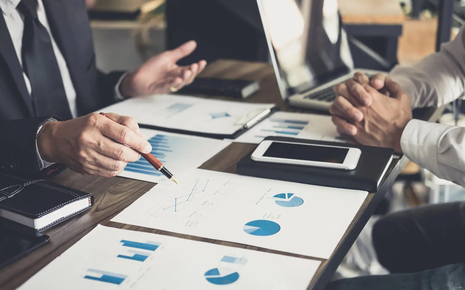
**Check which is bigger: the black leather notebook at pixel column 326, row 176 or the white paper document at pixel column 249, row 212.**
The white paper document.

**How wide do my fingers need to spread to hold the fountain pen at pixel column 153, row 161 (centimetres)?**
1.1 cm.

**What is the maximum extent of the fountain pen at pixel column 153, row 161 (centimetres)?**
13.1 cm.

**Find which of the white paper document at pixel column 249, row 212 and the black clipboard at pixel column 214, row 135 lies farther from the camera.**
The black clipboard.

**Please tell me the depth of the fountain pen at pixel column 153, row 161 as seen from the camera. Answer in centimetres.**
89.5 cm.

